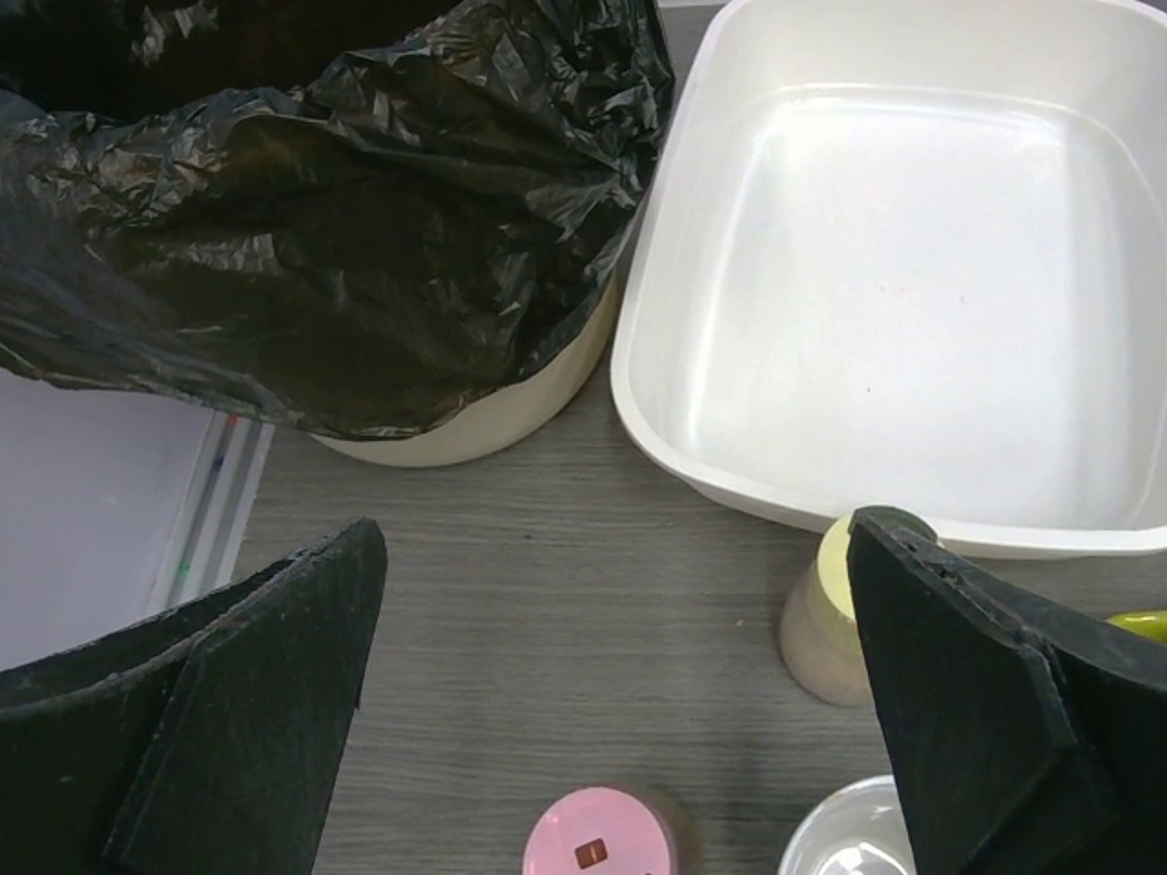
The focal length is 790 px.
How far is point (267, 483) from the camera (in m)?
0.44
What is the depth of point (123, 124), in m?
0.21
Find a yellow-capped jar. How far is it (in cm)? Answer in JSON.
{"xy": [825, 629], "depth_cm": 29.9}
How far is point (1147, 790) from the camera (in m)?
0.07
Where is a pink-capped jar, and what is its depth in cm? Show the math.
Pixel: (600, 837)
Edge pixels: (533, 830), (671, 830)
Span in pixels = 671 - 533 = 138 px
Physical span ≈ 4.4 cm
Depth = focal length · physical span / span in pixels = 790 · 4.4 / 138 = 25.2 cm
